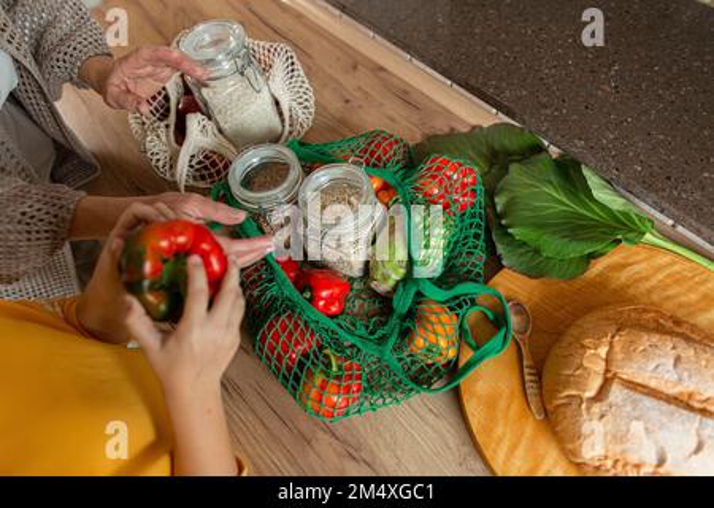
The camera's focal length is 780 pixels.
Operator: width of the red bell pepper at (168, 265)? Roughly is fine. Write numbers in words.
Robot: ninety-seven millimetres
Operator: width of the green mesh shopping bag at (368, 318)? Roughly is fine. Write numbers in words.
Robot: three hundred sixty-seven millimetres
Operator: width of the glass jar with grain at (232, 84)? Roughly is fine. Write numbers in words.
Robot: ninety-three millimetres
Operator: Give an estimate of the overall length of the glass jar with grain at (232, 84). Roughly is fine. Write numbers in words.
Robot: one hundred seventy-eight millimetres
Operator: what depth is the glass jar with grain at (232, 84) at
Roughly is fine. Write numbers in words.
Robot: one thousand thirty-nine millimetres
Operator: Calculate the distance from the white mesh bag at (205, 134) to the red bell pepper at (168, 265). Roughly is fine. Write numbers in words.
Robot: three hundred fifty-three millimetres
